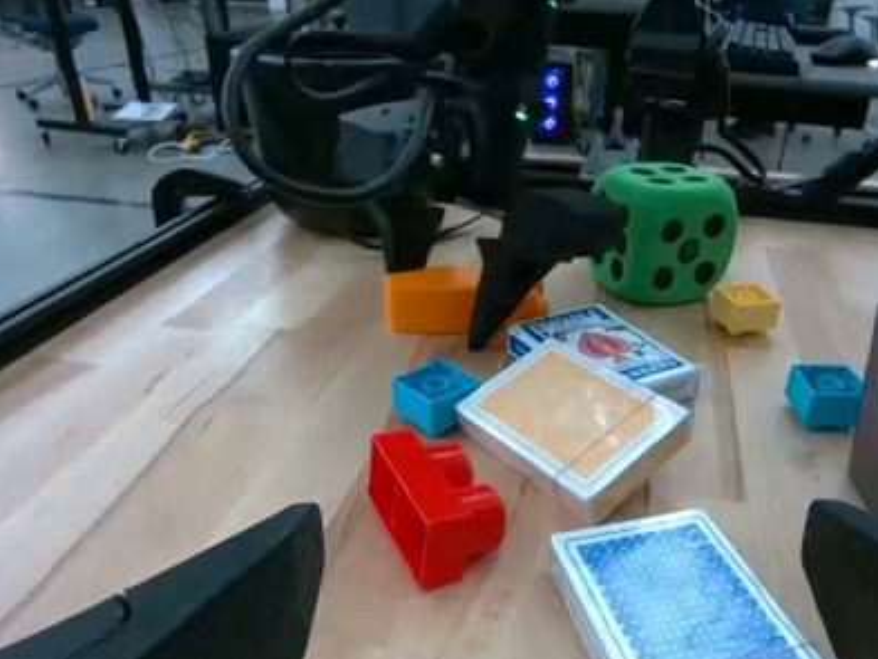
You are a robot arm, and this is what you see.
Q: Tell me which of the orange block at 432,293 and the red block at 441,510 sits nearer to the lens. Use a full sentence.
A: Looking at the orange block at 432,293 and the red block at 441,510, the camera sits closer to the red block.
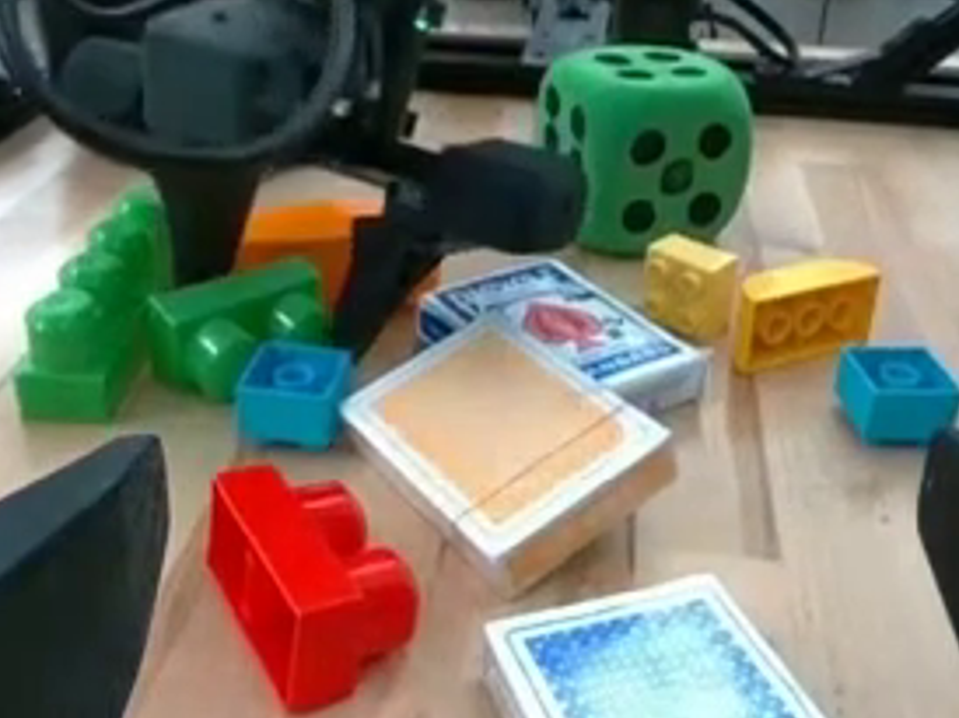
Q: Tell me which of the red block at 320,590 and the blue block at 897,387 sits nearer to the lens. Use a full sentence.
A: Looking at the red block at 320,590 and the blue block at 897,387, the camera sits closer to the red block.
